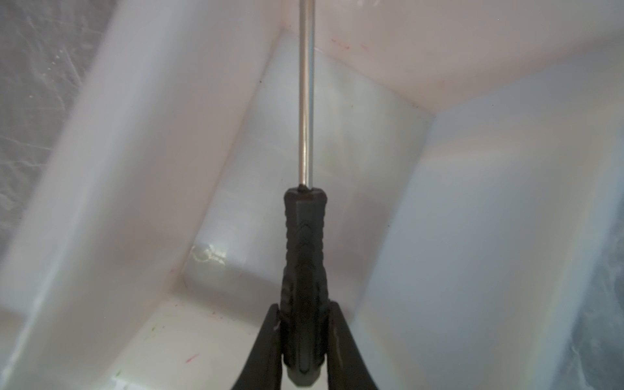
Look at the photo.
slim steel-shafted screwdriver position in the image: <305, 243>
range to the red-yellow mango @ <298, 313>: Red-yellow mango not found
